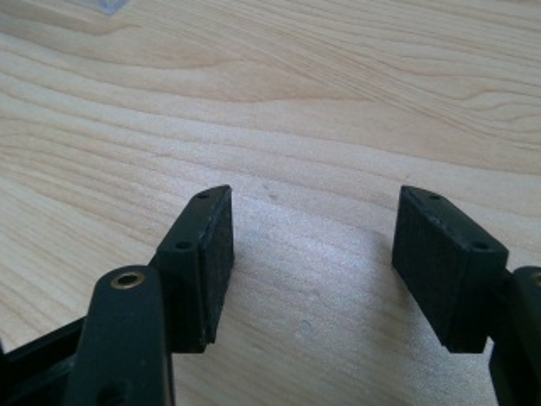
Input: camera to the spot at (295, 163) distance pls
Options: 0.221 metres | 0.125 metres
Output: 0.125 metres
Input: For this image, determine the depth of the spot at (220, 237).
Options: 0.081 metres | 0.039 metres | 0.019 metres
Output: 0.081 metres
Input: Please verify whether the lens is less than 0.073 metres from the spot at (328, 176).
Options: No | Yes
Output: No
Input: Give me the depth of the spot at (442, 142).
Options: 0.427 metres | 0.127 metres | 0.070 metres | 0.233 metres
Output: 0.127 metres
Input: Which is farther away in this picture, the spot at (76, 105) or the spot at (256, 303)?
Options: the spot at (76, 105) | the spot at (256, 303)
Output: the spot at (76, 105)
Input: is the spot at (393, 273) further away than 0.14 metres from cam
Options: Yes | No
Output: No
